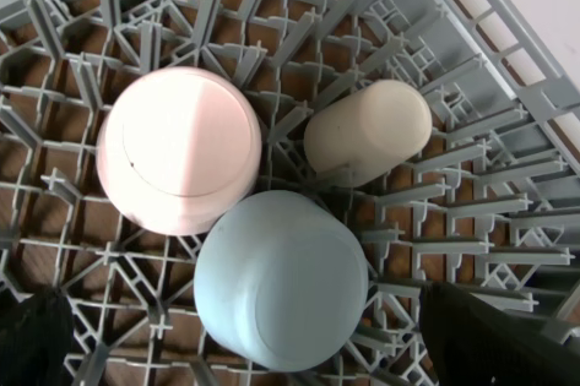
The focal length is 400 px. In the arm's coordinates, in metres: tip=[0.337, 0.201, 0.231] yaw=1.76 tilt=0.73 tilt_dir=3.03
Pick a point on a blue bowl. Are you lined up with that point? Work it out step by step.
Blue bowl: at (282, 276)
Spot straight below the gripper: (163, 274)
Gap right in the image ≈ 0.063 m
Gap up in the image ≈ 0.002 m
Image right, in the arm's axes = (cos(yaw), sin(yaw)) = (cos(1.76), sin(1.76)) = (-0.188, 0.982)
Image up, in the arm's axes = (-sin(yaw), cos(yaw)) = (-0.982, -0.188)
Move = gap right × image right + gap up × image up = 0.063 × (-0.188, 0.982) + 0.002 × (-0.982, -0.188) = (-0.014, 0.061) m
Target = tip + move = (0.337, 0.201) + (-0.014, 0.061) = (0.323, 0.262) m
Length of the move = √((-0.014)² + 0.061²) = 0.063 m
Lined up (within 0.02 m)? 0.063 ≥ 0.02, so no
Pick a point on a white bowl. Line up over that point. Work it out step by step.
White bowl: at (178, 147)
Spot straight below the gripper: (163, 274)
Gap right in the image ≈ -0.001 m
Gap up in the image ≈ 0.080 m
Image right, in the arm's axes = (cos(yaw), sin(yaw)) = (cos(1.76), sin(1.76)) = (-0.188, 0.982)
Image up, in the arm's axes = (-sin(yaw), cos(yaw)) = (-0.982, -0.188)
Move = gap right × image right + gap up × image up = -0.001 × (-0.188, 0.982) + 0.080 × (-0.982, -0.188) = (-0.078, -0.016) m
Target = tip + move = (0.337, 0.201) + (-0.078, -0.016) = (0.259, 0.185) m
Length of the move = √((-0.078)² + (-0.016)²) = 0.080 m
Lined up already (within 0.02 m)? 0.080 ≥ 0.02, so no
